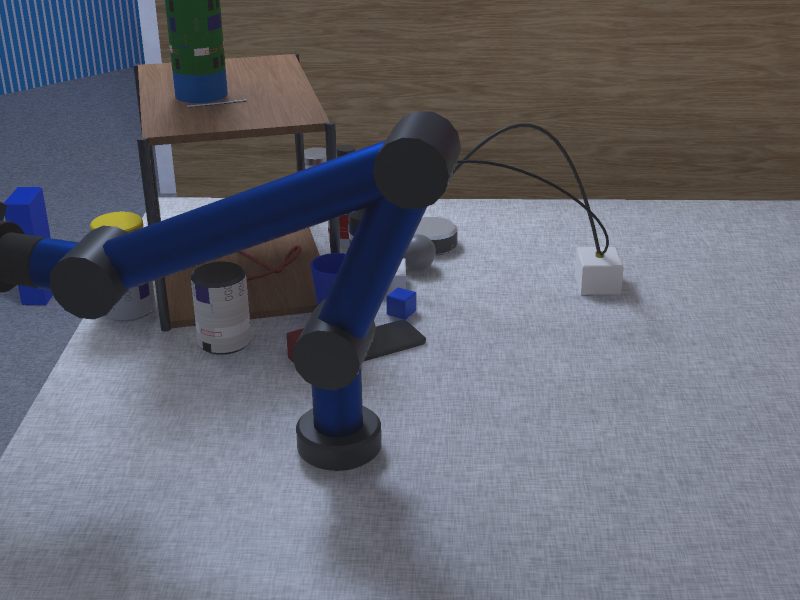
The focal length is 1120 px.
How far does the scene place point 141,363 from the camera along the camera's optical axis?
1.521 metres

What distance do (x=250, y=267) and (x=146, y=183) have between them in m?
0.299

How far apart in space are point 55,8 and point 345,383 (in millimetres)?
4138

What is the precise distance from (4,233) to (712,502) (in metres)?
0.854

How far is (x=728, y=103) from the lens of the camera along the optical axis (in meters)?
2.127

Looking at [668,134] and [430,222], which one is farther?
[668,134]

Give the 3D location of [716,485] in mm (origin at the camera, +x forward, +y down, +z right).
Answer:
(1272, 210, 359)

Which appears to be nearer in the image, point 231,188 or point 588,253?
point 588,253

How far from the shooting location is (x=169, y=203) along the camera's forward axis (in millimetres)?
2011

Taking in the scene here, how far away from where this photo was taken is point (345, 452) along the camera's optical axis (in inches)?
50.71

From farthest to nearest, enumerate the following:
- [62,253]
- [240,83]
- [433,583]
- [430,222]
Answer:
[430,222] > [240,83] > [62,253] > [433,583]

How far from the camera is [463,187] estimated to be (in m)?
2.226

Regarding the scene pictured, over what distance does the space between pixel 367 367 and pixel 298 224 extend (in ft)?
1.238

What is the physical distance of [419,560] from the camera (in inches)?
45.90

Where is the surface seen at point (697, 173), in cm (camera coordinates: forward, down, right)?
(219.5, -24.8, 58.2)

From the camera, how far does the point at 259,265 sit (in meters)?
1.759

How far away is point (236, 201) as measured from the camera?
3.886 ft
